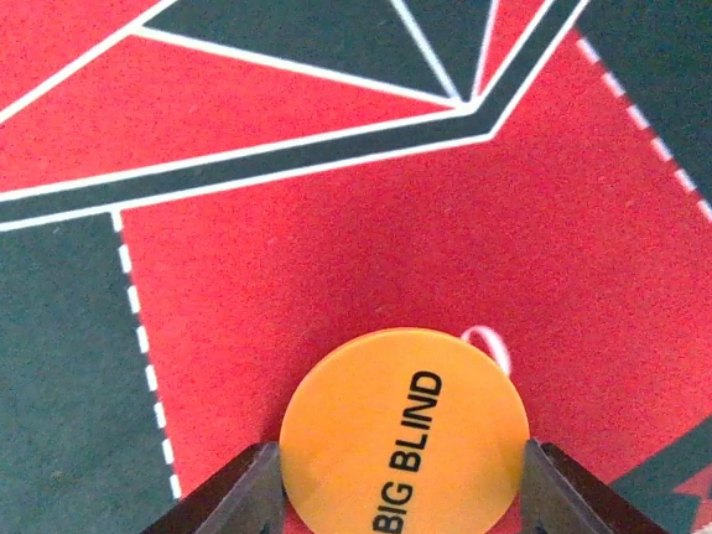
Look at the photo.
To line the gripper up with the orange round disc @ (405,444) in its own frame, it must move 1 centimetre up.
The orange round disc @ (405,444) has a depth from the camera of 9 centimetres.
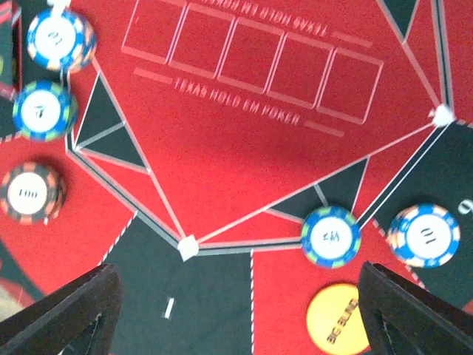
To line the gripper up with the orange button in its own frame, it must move 10 centimetres down.
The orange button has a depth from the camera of 20 centimetres.
